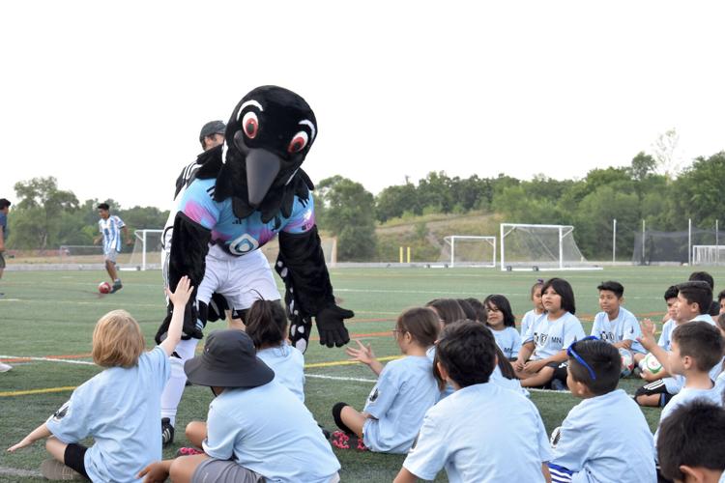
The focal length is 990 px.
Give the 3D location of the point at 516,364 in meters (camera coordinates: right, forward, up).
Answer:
(1.27, 8.15, -1.01)

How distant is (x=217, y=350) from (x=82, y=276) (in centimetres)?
2903

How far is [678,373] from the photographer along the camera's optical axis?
488cm

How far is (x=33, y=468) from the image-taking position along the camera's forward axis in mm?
5066

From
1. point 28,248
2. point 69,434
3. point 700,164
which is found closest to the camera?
point 69,434

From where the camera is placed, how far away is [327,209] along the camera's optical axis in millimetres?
61469

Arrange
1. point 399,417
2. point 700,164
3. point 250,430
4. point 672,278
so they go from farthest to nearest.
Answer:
point 700,164 → point 672,278 → point 399,417 → point 250,430

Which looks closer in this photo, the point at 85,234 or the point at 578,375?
the point at 578,375

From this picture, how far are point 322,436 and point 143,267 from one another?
36.7 meters

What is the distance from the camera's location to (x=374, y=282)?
89.6ft

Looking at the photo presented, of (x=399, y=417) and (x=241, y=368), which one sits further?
(x=399, y=417)

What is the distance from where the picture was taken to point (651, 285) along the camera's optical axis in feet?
83.0

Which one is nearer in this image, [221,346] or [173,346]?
[221,346]

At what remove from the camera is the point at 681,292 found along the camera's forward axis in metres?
7.24

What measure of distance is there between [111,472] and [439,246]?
214 feet

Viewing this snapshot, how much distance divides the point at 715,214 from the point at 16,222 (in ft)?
151

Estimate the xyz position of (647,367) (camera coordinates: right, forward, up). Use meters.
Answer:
(2.32, 8.07, -1.03)

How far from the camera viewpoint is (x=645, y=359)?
8.23 metres

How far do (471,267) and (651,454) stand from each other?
43.1m

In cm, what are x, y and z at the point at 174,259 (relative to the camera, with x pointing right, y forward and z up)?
(-113, 595, -11)

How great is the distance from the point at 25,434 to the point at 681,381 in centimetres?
431

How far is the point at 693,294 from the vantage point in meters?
7.16

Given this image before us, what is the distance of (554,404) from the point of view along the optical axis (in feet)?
23.6
